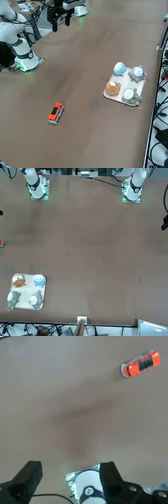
**I want to know how far the bus at (140, 364) is from the camera. [centimeters] Roughly is fine. Tell me briefly.**
The distance between the lens and the bus at (140, 364) is 46 centimeters.

**Under 31 centimeters from the camera, point (140, 463)?**
no

**What's the z-distance of point (20, 396) from the camera (centimeters)? Roughly is fine. Tell me briefly.**
The z-distance from the camera to point (20, 396) is 50 centimeters.

**I'm trying to figure out if point (44, 480) or point (56, 391) is closer to the camera. Which? Tell me briefly.**
Between point (56, 391) and point (44, 480), the nearer to the camera turns out to be point (56, 391).

**Report the depth value at point (51, 419). [centimeters] Roughly is fine. Tell me briefly.**
Looking through the camera, point (51, 419) is about 55 centimeters away.

**Distance of point (89, 446) from the lens (centimeters)? Roughly is fine. Tell me briefly.**
Point (89, 446) appears at a camera distance of 62 centimeters.

**So is point (6, 440) further from the camera than 100 centimeters, would you say?**
no

**Let me check the distance from point (6, 440) to the bus at (140, 364). [centimeters] Roughly is fine. Tell me briefly.**
Between point (6, 440) and the bus at (140, 364), the distance is 60 centimeters.

